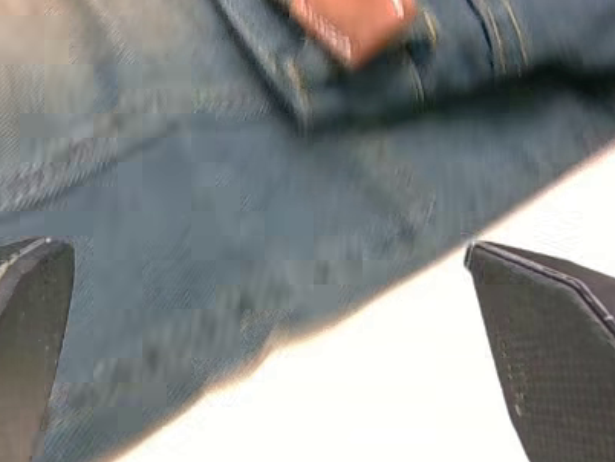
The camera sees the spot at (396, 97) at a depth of 21.5 cm.
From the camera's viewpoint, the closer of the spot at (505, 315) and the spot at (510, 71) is the spot at (505, 315).
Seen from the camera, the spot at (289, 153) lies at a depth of 20.8 cm.
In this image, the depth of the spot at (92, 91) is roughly 19.8 cm.
